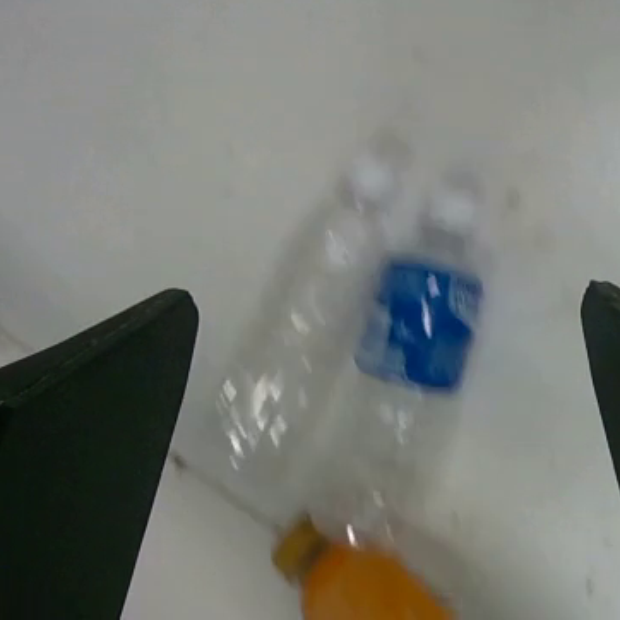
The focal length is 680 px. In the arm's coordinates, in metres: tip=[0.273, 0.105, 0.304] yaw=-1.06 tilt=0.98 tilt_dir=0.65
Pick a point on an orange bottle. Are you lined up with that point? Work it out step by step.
Orange bottle: at (345, 581)
Where the gripper would land if lowered straight down: (497, 285)
Error right in the image ≈ -0.087 m
Error up in the image ≈ -0.168 m
Image right, in the arm's axes = (cos(yaw), sin(yaw)) = (cos(-1.06), sin(-1.06)) = (0.489, -0.872)
Image up, in the arm's axes = (-sin(yaw), cos(yaw)) = (0.872, 0.489)
Move = error right × image right + error up × image up = -0.087 × (0.489, -0.872) + (-0.168) × (0.872, 0.489) = (-0.189, -0.006) m
Target = tip + move = (0.273, 0.105) + (-0.189, -0.006) = (0.084, 0.099) m
Distance to move = √((-0.189)² + (-0.006)²) = 0.189 m
Lined up (within 0.02 m)? 0.189 ≥ 0.02, so no
